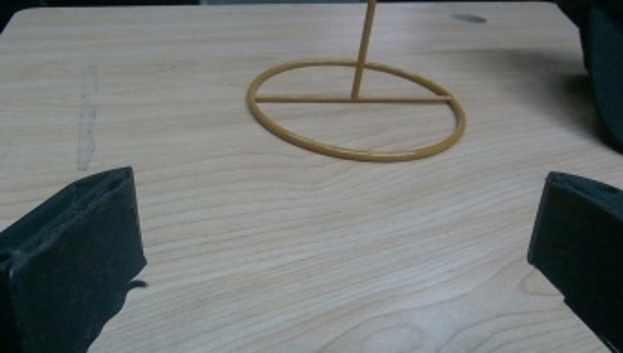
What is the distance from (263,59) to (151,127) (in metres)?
0.146

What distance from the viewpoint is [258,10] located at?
501 millimetres

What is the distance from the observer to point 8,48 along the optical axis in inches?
12.84

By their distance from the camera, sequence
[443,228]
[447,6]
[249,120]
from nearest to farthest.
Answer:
[443,228] → [249,120] → [447,6]

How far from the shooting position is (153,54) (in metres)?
0.345

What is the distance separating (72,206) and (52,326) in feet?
0.065

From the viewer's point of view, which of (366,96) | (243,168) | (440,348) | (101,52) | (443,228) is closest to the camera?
(440,348)

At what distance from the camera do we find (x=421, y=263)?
17.3 cm

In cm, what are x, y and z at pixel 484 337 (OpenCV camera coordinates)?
(6.2, 5.8, 14.7)

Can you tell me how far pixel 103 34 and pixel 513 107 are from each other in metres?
0.376

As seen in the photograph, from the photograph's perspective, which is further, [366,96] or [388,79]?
[388,79]

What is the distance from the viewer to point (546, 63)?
0.420 m

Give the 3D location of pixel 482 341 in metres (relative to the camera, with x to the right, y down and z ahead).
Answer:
(0.061, 0.059, 0.145)

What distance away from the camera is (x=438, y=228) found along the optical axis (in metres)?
0.193

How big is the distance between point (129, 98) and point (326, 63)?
17.0cm

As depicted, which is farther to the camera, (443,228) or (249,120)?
(249,120)

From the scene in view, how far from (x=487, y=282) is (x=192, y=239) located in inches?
4.96

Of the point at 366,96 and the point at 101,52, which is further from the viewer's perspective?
the point at 101,52

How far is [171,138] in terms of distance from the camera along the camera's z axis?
0.235 metres

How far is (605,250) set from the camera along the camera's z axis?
75mm

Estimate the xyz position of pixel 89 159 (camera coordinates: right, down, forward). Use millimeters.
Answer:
(-121, -10, 211)

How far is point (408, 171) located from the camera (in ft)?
0.752
